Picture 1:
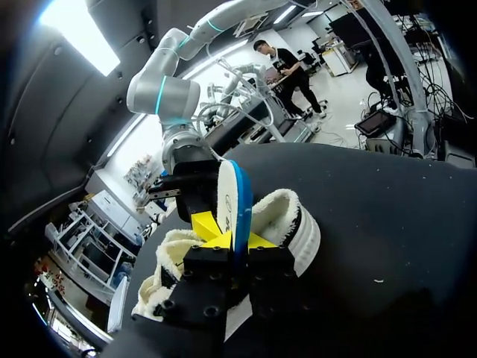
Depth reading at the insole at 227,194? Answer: 10.9 cm
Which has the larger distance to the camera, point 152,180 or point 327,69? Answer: point 152,180
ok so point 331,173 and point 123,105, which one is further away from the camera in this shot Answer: point 123,105
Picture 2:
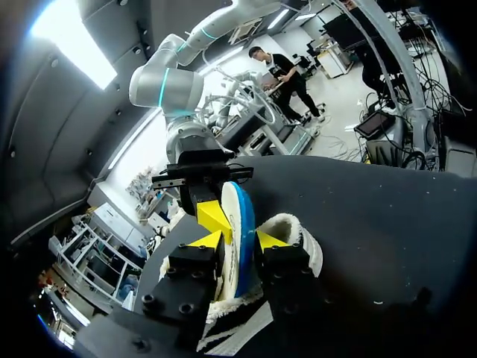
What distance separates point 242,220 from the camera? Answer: 9.9 cm
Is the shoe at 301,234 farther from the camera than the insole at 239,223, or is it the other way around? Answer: the shoe
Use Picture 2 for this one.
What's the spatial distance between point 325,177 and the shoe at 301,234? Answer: 11.0 cm
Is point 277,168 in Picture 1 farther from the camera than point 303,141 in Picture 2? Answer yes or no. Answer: no
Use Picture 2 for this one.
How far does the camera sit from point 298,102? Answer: 316.2 cm
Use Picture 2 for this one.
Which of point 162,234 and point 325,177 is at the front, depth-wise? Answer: point 325,177
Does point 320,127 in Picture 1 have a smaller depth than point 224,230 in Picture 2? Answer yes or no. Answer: no
